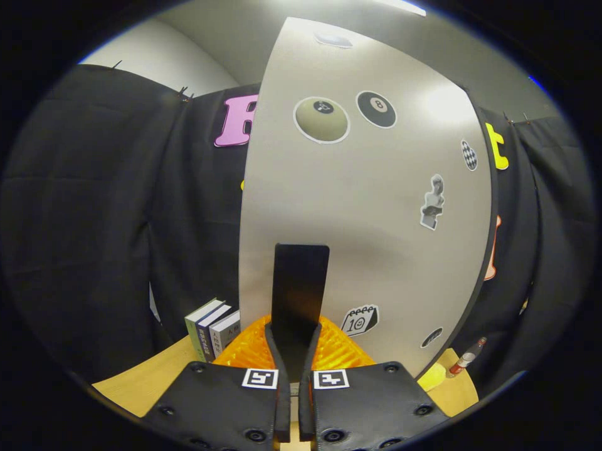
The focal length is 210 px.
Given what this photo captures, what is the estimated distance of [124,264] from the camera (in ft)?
1.940

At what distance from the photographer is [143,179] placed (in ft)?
2.300

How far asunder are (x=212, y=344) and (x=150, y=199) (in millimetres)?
751

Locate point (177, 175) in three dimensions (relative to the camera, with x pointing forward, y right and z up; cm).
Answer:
(77.1, -54.3, 26.0)

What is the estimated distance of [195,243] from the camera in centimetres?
74.7

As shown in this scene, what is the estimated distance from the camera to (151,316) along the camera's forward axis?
0.705 m

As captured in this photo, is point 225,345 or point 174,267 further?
point 174,267

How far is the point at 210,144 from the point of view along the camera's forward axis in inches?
29.90

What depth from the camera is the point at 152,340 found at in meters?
0.647

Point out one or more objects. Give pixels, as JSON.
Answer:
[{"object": "wooden table", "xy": [142, 379]}, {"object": "small bottle", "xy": [466, 357]}, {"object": "pale shoe cabinet door", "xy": [368, 207]}, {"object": "dark upright handle", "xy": [300, 294]}]

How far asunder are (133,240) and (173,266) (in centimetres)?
22.7

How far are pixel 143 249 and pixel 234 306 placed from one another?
0.536 meters

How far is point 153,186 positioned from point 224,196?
1.303 feet

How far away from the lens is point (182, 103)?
0.818 metres

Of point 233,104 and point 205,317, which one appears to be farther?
point 233,104

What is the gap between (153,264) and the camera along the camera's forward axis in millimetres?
746

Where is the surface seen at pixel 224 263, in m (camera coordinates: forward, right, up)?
(0.728, -0.288, -0.163)
